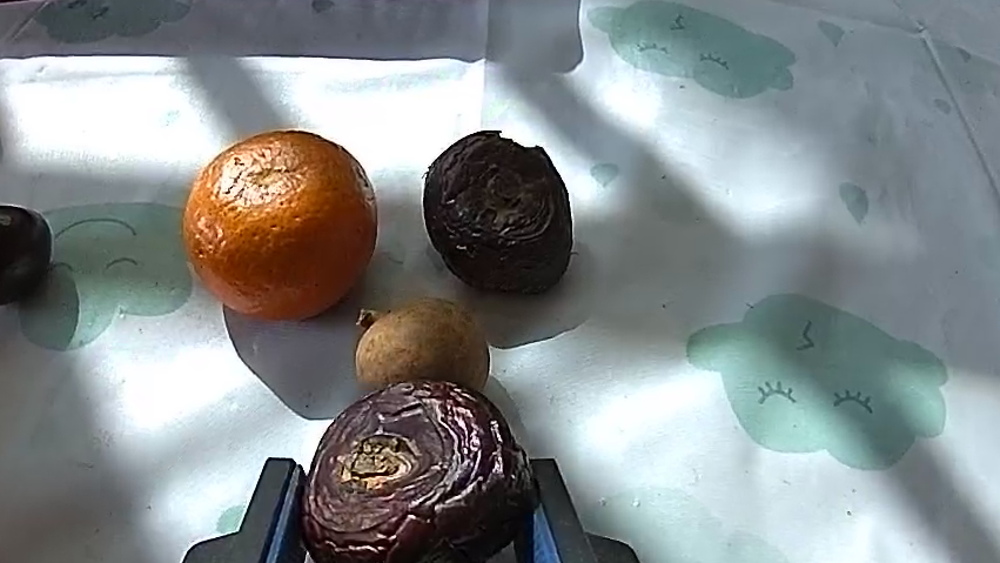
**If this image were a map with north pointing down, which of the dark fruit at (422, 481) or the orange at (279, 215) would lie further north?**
The dark fruit.

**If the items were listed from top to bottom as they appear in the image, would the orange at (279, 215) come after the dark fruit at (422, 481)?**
No.

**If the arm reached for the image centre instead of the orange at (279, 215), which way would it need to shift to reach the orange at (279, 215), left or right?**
Left.

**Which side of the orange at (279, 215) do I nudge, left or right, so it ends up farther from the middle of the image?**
Right.

